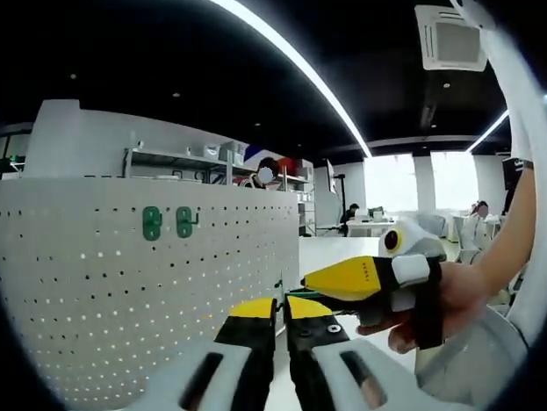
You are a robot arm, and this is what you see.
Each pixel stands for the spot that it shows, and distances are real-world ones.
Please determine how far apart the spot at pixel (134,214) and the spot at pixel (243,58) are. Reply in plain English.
The actual distance between the spot at pixel (134,214) and the spot at pixel (243,58) is close to 7.7 ft.
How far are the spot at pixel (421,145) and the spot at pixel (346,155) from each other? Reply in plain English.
The spot at pixel (346,155) lies at a distance from the spot at pixel (421,145) of about 8.1 ft.
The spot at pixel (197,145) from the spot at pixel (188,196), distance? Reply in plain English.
The 3D distance between the spot at pixel (197,145) and the spot at pixel (188,196) comes to 10.0 ft.
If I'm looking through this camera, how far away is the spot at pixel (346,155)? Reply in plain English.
Seen from the camera, the spot at pixel (346,155) lies at a depth of 17.2 ft.
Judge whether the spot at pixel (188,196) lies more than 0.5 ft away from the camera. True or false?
True.
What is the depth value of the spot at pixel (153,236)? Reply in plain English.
The camera depth at the spot at pixel (153,236) is 0.7 ft.
